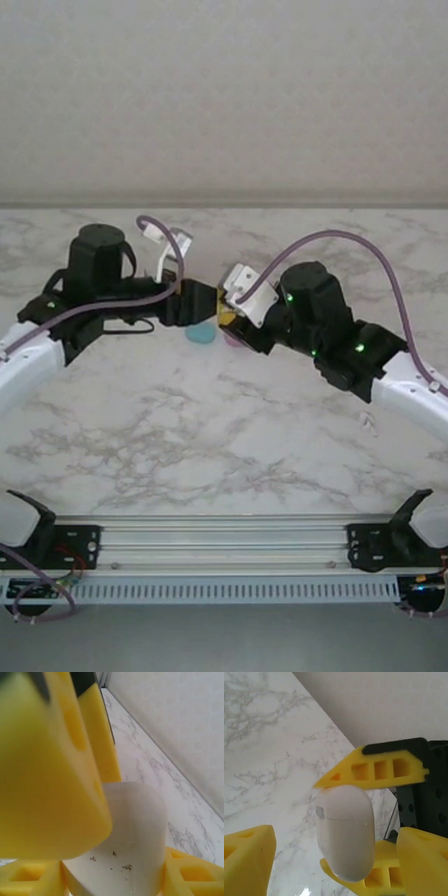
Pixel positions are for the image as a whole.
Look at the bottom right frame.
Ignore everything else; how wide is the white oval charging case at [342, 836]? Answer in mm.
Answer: 27 mm
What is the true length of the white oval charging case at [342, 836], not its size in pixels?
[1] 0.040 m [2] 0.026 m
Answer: 1
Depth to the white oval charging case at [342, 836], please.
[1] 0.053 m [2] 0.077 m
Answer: 2
